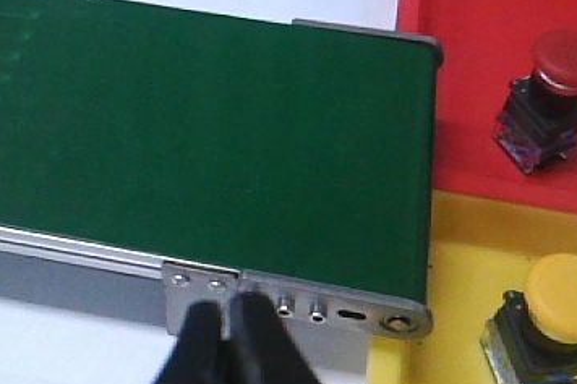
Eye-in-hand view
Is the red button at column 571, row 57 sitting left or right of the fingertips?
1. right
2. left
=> 1
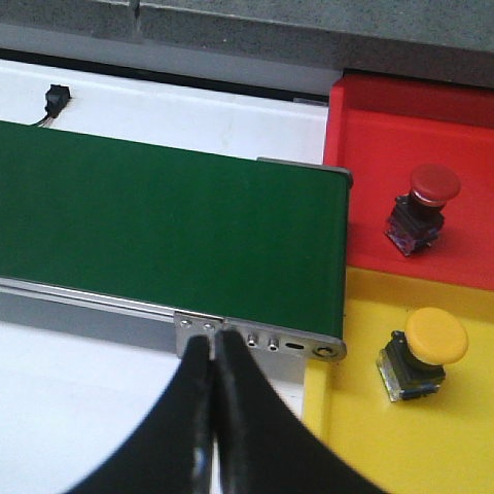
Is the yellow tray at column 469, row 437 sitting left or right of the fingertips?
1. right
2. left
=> 1
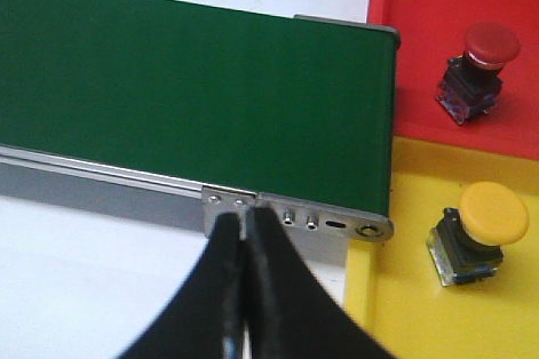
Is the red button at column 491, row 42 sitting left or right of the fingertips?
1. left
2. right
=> 2
